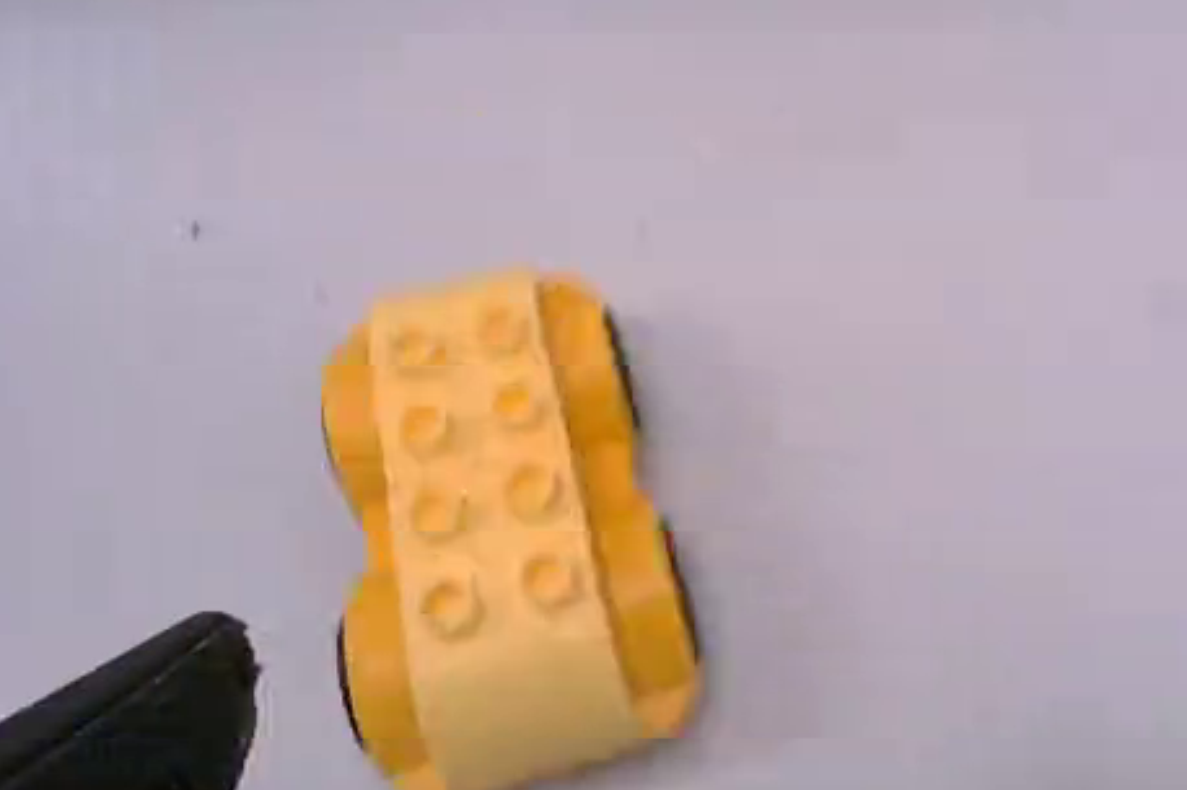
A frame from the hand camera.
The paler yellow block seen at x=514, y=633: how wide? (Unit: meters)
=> 0.05
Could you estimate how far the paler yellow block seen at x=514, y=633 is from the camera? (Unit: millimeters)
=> 164
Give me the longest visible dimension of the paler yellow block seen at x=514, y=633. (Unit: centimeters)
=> 9
